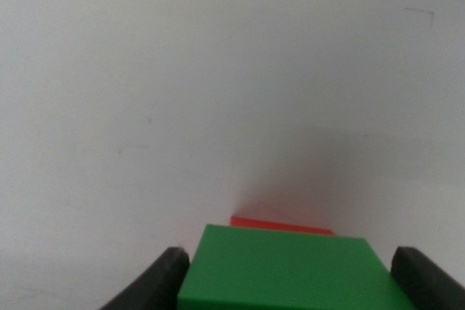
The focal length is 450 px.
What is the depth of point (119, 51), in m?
0.211
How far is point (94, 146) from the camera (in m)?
0.209
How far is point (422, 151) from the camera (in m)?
0.221
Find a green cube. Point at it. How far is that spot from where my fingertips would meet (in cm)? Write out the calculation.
Where the fingertips would meet: at (283, 284), depth ~ 11.9 cm
Green cube: at (280, 285), depth ~ 10.2 cm
Ahead = object depth - fingertip depth = 10.2 - 11.9 = -1.7 cm
Right of the fingertips ~ -0.2 cm
Down from the fingertips ~ -0.4 cm
Total distance = sqrt(ahead**2 + right**2 + down**2) = sqrt((-1.7)**2 + (-0.2)**2 + (-0.4)**2) = 1.8 cm
